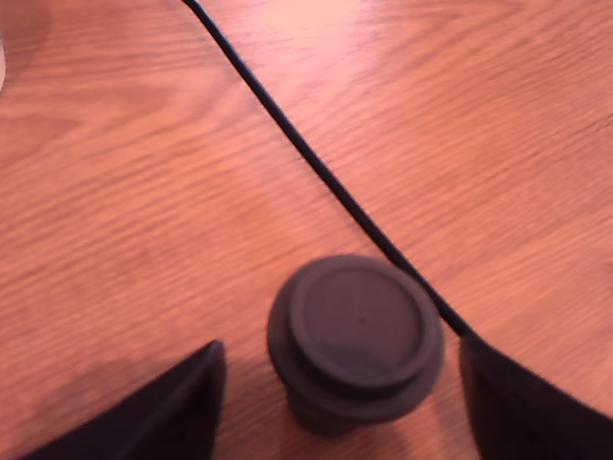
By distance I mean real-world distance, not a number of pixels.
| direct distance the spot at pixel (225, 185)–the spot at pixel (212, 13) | 4 inches |
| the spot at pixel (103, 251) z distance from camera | 6 inches |
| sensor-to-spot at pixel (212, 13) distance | 9 inches |
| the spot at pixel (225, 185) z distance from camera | 7 inches |
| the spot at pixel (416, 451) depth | 5 inches |
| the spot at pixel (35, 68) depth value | 8 inches |
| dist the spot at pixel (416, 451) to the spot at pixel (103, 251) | 4 inches |
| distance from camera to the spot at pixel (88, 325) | 6 inches |
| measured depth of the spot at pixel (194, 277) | 6 inches |
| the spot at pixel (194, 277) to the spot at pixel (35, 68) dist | 4 inches |
